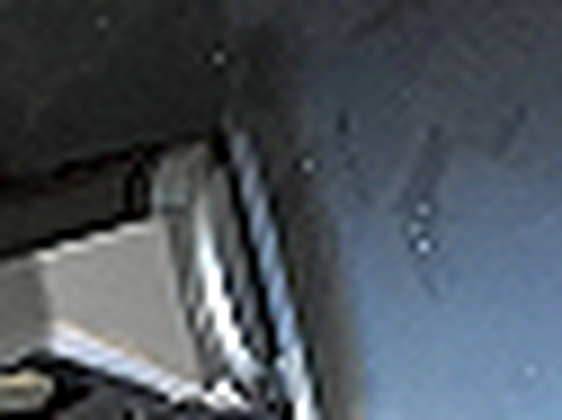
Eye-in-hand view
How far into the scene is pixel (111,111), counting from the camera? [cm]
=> 46.3 centimeters
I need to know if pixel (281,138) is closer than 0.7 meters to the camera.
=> Yes
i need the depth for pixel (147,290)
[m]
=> 0.299 meters
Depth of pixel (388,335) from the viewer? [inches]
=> 15.8 inches
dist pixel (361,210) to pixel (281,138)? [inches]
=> 2.2 inches
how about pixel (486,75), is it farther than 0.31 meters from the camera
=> Yes
